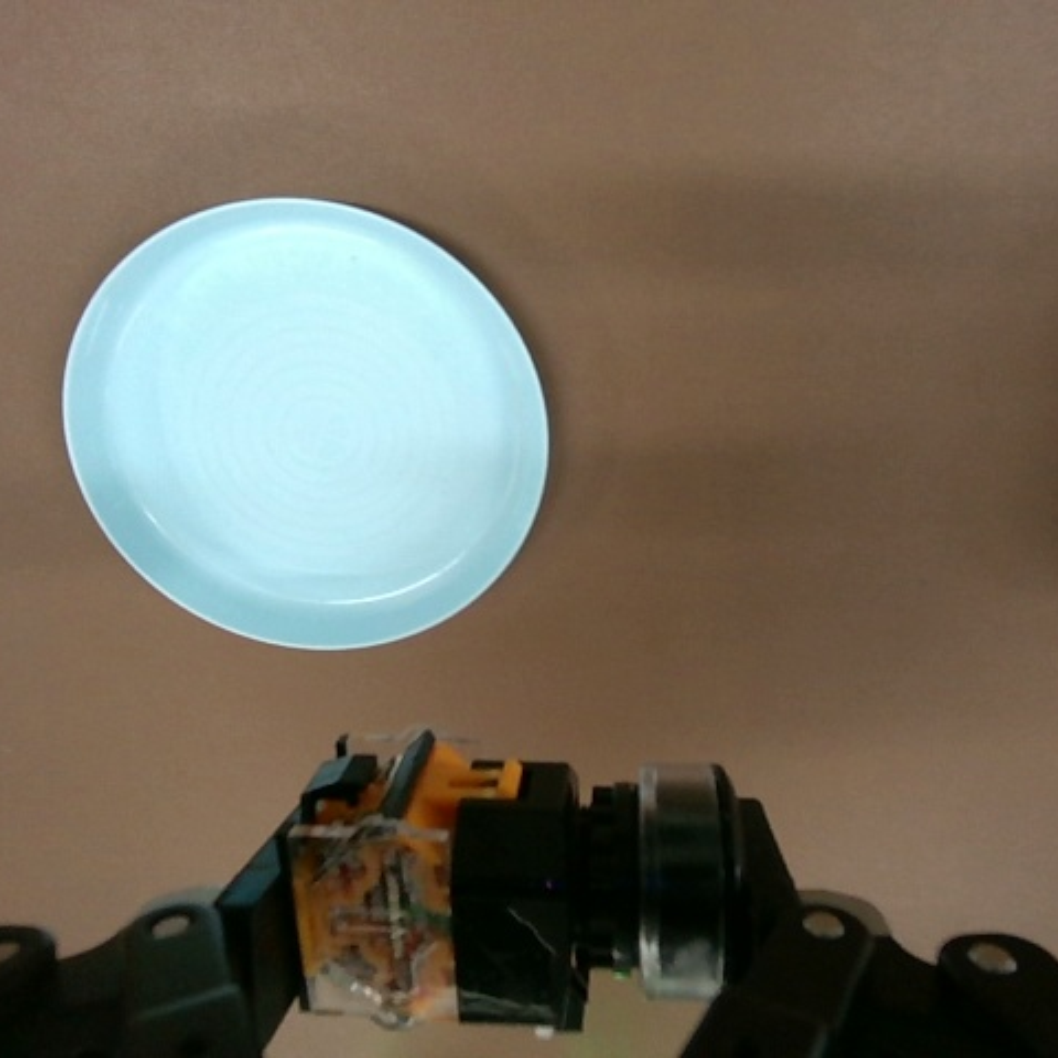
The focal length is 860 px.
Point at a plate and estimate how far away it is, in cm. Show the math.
Position in the image: (303, 419)
Opposite edges: (65, 424), (547, 424)
Size in the image = 547 - 65 = 482 px
Physical size ≈ 18.5 cm
Distance = focal length × physical size / size in the image = 860 × 18.5 / 482 = 33.0 cm
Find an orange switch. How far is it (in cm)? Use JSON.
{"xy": [521, 895], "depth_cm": 11.7}
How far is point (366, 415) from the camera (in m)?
0.349
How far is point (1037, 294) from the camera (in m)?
0.359
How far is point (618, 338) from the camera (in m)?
0.350
